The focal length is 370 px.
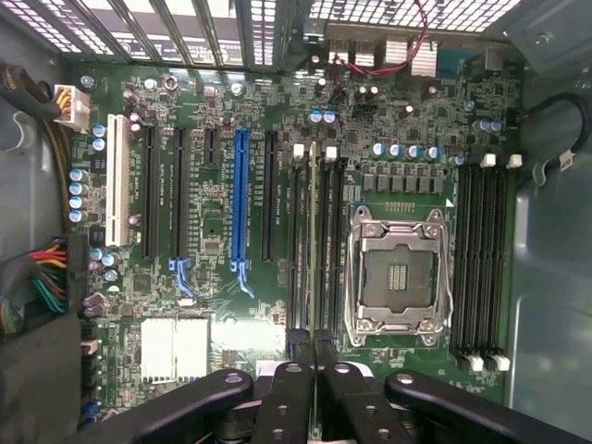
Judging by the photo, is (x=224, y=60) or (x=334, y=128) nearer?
(x=224, y=60)

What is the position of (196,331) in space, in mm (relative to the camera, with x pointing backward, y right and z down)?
(-253, -69, 73)

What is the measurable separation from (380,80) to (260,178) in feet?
0.372

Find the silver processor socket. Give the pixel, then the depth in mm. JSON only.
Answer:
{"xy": [398, 278], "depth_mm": 269}

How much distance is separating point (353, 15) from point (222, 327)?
0.223 meters

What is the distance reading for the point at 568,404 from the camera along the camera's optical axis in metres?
0.228

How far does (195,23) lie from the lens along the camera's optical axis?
195 millimetres

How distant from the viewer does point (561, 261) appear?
24.0cm

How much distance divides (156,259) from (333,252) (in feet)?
0.412

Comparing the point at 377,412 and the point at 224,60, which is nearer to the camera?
the point at 377,412

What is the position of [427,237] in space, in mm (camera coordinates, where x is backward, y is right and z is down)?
(-267, 97, 8)

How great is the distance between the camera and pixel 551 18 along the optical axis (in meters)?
0.192

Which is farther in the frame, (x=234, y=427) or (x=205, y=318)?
(x=205, y=318)

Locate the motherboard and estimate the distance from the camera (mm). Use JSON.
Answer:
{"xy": [223, 232], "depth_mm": 259}

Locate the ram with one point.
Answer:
(314, 240)

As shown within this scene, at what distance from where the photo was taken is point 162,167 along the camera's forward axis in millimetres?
253

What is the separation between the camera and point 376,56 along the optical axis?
25.0cm

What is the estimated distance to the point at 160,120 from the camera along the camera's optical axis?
0.252 metres

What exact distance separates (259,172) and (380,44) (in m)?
0.118

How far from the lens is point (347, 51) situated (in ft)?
0.808

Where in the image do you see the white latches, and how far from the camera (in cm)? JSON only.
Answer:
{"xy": [330, 153], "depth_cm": 24.4}
